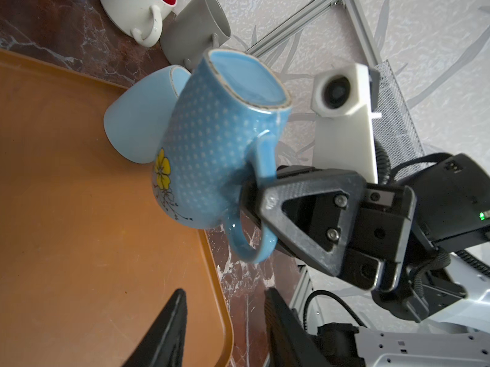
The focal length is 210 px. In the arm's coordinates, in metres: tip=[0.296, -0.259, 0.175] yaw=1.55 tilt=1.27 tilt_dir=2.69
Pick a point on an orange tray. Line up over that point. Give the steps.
Orange tray: pixel (64, 259)
Going straight down, the gripper lands at: (69, 314)
Gap right in the image: about -0.018 m
Gap up in the image: about 0.039 m
Image right, in the arm's axes = (cos(yaw), sin(yaw)) = (cos(1.55), sin(1.55)) = (0.021, 1.000)
Image up, in the arm's axes = (-sin(yaw), cos(yaw)) = (-1.000, 0.021)
Move = gap right * image right + gap up * image up = -0.018 * (0.021, 1.000) + 0.039 * (-1.000, 0.021) = (-0.039, -0.017) m
Goal = tip + move = (0.296, -0.259) + (-0.039, -0.017) = (0.257, -0.276) m
Distance to move = sqrt((-0.039)^2 + (-0.017)^2) = 0.043 m
Already lined up (within 0.02 m)? 0.043 >= 0.02, so no
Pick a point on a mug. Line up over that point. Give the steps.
Mug: pixel (231, 111)
Going straight down, the gripper lands at: (69, 314)
Gap right in the image: about -0.030 m, after correcting for the viewing angle (in raw pixels, the point is right of the landing spot)
Gap up in the image: about 0.074 m
Image right, in the arm's axes = (cos(yaw), sin(yaw)) = (cos(1.55), sin(1.55)) = (0.021, 1.000)
Image up, in the arm's axes = (-sin(yaw), cos(yaw)) = (-1.000, 0.021)
Move = gap right * image right + gap up * image up = -0.030 * (0.021, 1.000) + 0.074 * (-1.000, 0.021) = (-0.075, -0.028) m
Goal = tip + move = (0.296, -0.259) + (-0.075, -0.028) = (0.221, -0.287) m
Distance to move = sqrt((-0.075)^2 + (-0.028)^2) = 0.080 m
Already lined up (within 0.02 m)? 0.080 >= 0.02, so no
